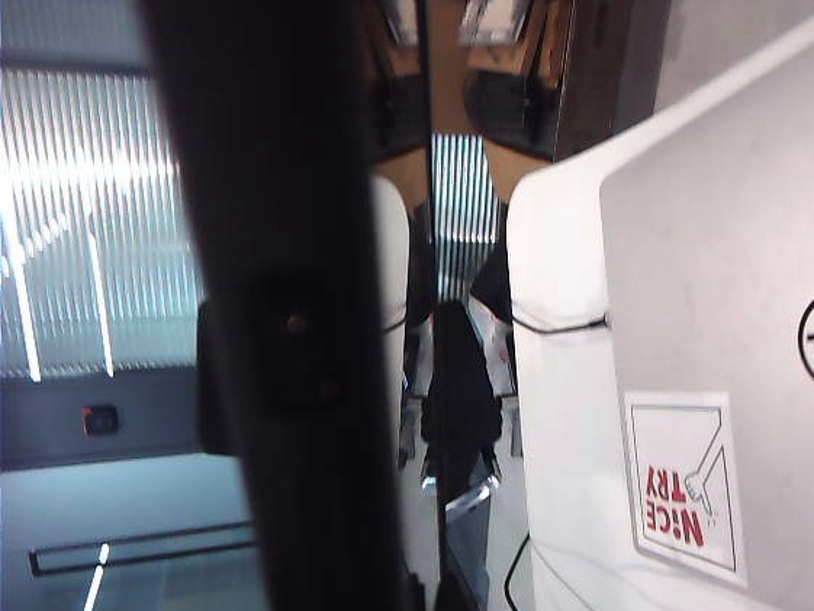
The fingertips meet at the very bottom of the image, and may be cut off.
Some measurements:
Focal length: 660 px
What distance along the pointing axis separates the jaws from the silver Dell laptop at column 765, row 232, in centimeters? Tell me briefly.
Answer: 20.4 centimeters from the fingertips.
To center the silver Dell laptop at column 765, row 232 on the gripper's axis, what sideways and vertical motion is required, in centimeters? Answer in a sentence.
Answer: Move 12.8 centimeters to the right and 2.4 centimeters down.
